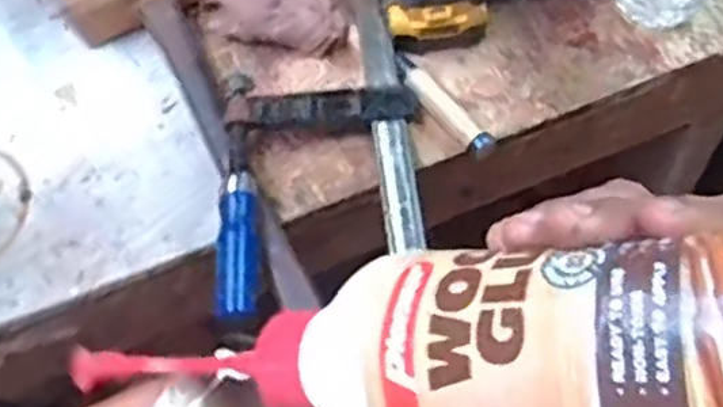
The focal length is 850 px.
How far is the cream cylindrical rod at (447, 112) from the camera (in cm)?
68.6
